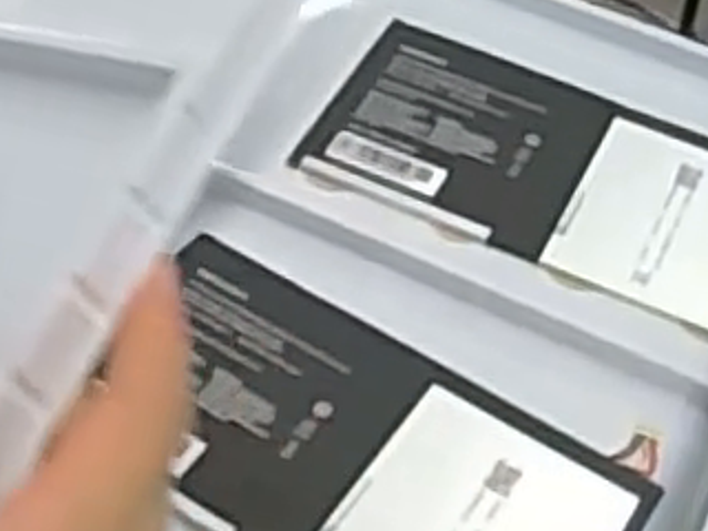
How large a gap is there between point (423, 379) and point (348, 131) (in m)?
0.115

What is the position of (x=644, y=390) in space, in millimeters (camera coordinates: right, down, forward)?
(93, 40, 482)

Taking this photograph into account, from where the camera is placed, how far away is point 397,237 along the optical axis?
0.514 m

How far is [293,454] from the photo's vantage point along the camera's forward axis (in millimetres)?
452

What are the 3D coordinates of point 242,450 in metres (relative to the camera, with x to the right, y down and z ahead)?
(-0.033, 0.055, 0.452)

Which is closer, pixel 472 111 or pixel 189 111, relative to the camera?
pixel 189 111

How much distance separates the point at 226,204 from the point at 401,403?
0.322 ft

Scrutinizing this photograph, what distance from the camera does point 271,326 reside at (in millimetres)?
483

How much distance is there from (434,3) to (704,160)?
127mm

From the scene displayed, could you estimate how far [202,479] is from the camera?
44.2 centimetres

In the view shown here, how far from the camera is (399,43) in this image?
0.585 metres

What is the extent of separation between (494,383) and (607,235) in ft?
0.262

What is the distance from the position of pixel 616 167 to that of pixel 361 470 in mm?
166

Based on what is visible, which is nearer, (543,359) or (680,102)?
(543,359)

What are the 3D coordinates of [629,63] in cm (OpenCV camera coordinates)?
(10.9, -8.0, 58.7)

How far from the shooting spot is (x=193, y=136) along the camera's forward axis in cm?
32.9

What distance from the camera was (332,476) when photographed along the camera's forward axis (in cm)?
44.8

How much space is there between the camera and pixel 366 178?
0.535 m

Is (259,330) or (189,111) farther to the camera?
(259,330)

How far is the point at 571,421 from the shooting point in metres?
0.470

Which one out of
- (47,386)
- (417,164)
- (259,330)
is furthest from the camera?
(417,164)

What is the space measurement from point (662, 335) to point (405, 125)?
125 mm

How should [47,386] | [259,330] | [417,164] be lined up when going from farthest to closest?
[417,164] → [259,330] → [47,386]
